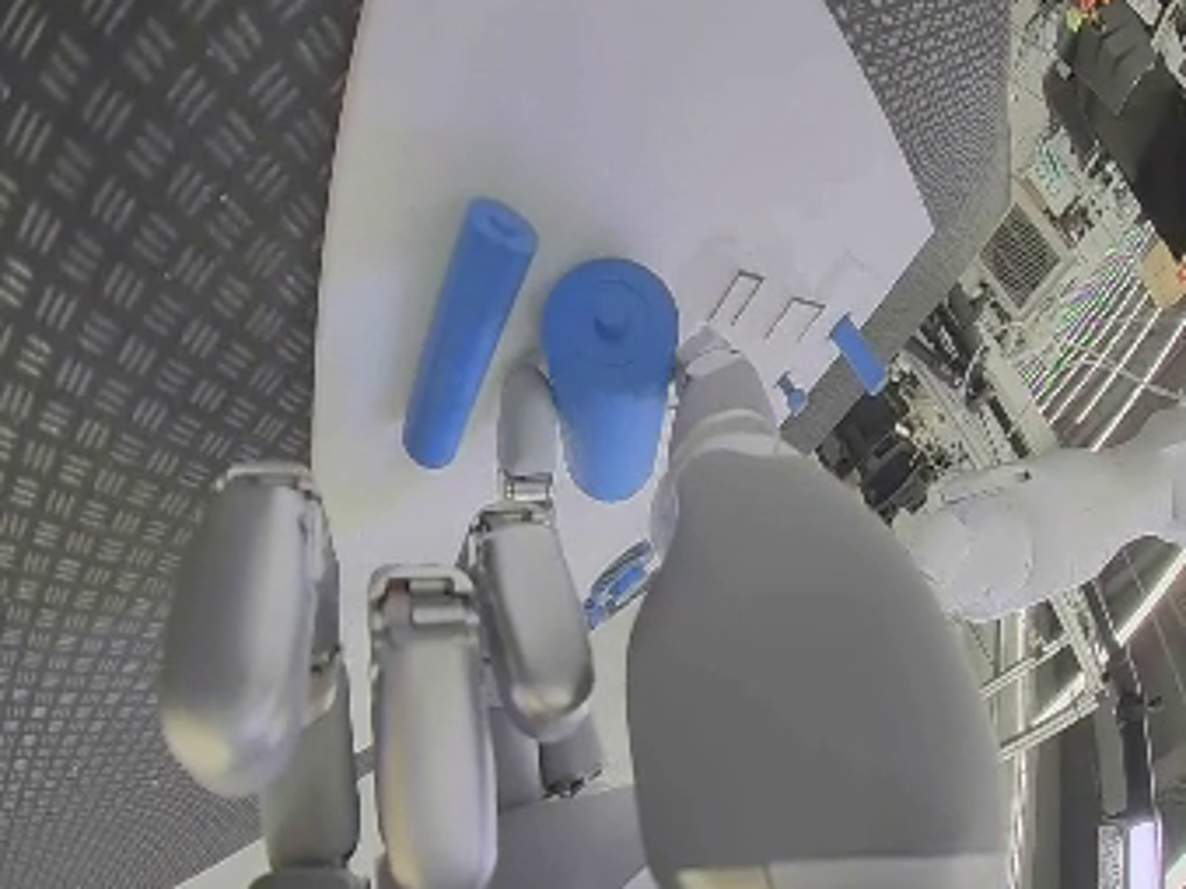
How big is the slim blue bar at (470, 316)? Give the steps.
Real span ~ 4.8 cm
Edges: (422, 462), (507, 207)
Apparent span = sqrt((507 - 422)**2 + (462 - 207)**2) = 269 px
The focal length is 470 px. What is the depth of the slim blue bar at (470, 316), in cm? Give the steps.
Depth = focal length * real span / apparent span = 470 * 4.8 / 269 = 8.4 cm
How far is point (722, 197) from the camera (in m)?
0.123
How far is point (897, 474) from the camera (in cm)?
169.0
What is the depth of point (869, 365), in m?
0.254
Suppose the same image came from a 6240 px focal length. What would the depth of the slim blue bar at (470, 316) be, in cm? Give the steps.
Depth = focal length * real span / apparent span = 6240 * 4.8 / 269 = 111.3 cm
